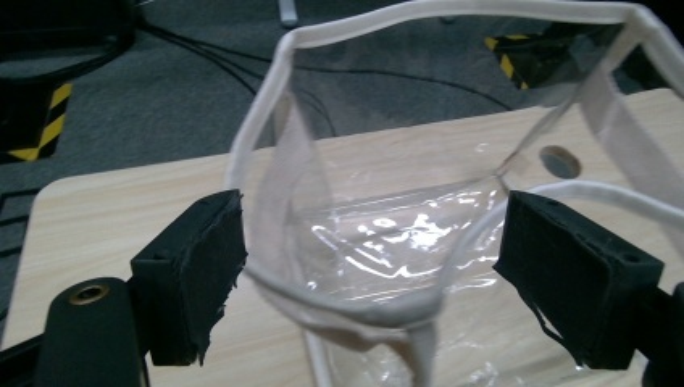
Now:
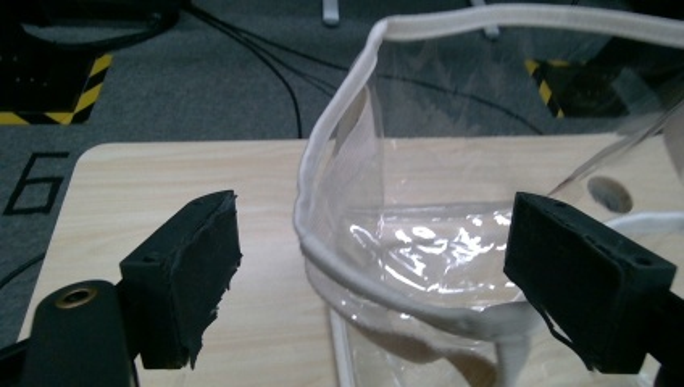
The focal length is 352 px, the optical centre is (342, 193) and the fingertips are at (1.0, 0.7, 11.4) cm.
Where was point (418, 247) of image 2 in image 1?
[381, 237]
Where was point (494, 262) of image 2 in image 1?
[457, 241]
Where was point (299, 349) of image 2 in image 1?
[273, 351]
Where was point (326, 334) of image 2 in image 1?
[298, 333]
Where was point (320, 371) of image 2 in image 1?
[297, 370]
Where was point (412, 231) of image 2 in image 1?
[373, 223]
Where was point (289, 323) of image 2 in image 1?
[262, 328]
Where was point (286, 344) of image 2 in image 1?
[261, 348]
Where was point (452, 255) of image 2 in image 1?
[415, 241]
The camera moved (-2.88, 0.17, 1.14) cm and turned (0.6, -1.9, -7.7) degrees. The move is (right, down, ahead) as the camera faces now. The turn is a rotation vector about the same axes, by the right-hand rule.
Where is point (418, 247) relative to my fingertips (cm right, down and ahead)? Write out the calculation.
Same point in image 1: (381, 237)
Lens distortion: small
With the camera's turn undone = (381, 237) rotated by (-0.6, 1.9, 7.7) degrees = (386, 247)
Disparity in x = 386 - 418 = -32 px
Pixels from centre = 386 - 342 = 44 px
Depth = (focal length * move right - pixels from centre * move ahead) / disparity = (352 * (-2.88) - 44 * 1.14) / (-32) = (-1013.76 - 50.16) / (-32) = -1063.92 / (-32) = 33.2 cm
Right of the camera = (x - centre x) * depth / focal length = (418 - 342) * 33.2 / 352 = 7.2 cm
Down from the camera = (y - centre y) * depth / focal length = (247 - 193) * 33.2 / 352 = 5.1 cm
Offset = (right, down, depth) - fingertips = (7.2, 5.1, 33.2) - (1.0, 0.7, 11.4) = (6.2, 4.4, 21.8) cm
If I closed now, would that point be between the fingertips? no
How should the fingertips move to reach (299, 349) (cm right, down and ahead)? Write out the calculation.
Same point in image 1: (273, 351)
Lens distortion: small
With the camera's turn undone = (273, 351) rotated by (-0.6, 1.9, 7.7) degrees = (264, 344)
Disparity in x = 264 - 299 = -35 px
Pixels from centre = 264 - 342 = -78 px
Depth = (focal length * move right - pixels from centre * move ahead) / disparity = (352 * (-2.88) - (-78) * 1.14) / (-35) = (-1013.76 - (-88.92)) / (-35) = -924.84 / (-35) = 26.4 cm
Right of the camera = (x - centre x) * depth / focal length = (299 - 342) * 26.4 / 352 = -3.2 cm
Down from the camera = (y - centre y) * depth / focal length = (349 - 193) * 26.4 / 352 = 11.7 cm
Offset = (right, down, depth) - fingertips = (-3.2, 11.7, 26.4) - (1.0, 0.7, 11.4) = (-4.2, 11.0, 15.0) cm
If I closed now, would that point be between the fingertips? no
